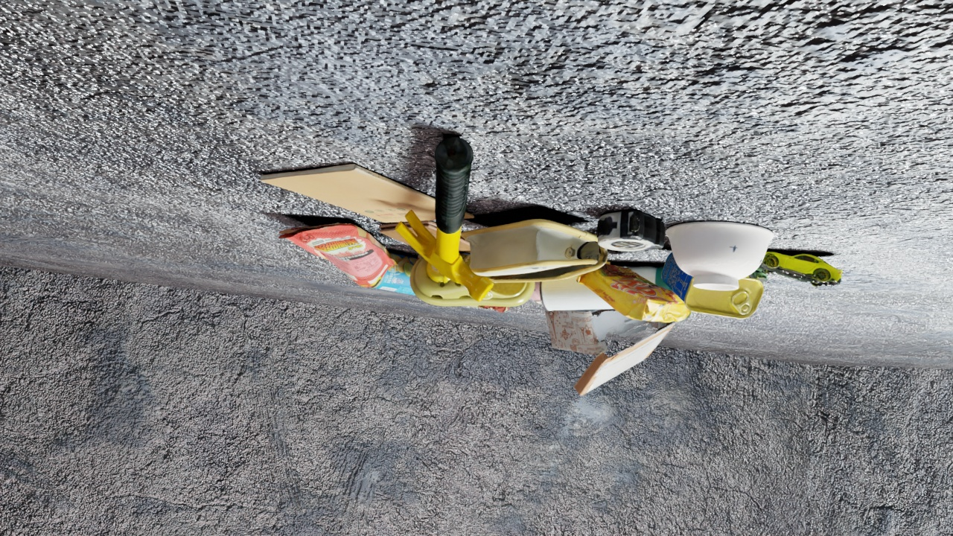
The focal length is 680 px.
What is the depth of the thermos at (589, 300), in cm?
107.7
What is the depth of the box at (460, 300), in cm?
116.6
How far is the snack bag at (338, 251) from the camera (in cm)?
104.9
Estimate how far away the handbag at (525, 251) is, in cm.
85.4
